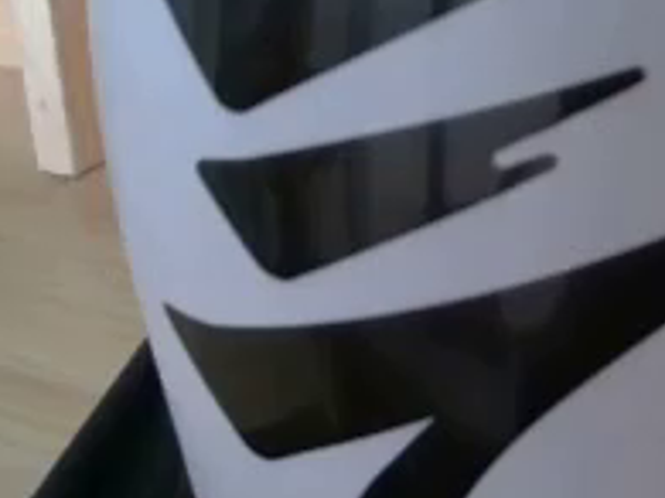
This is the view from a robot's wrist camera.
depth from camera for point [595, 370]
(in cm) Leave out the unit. 6.1
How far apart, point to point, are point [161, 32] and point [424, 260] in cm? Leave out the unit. 2.0
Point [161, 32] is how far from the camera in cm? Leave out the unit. 6.6
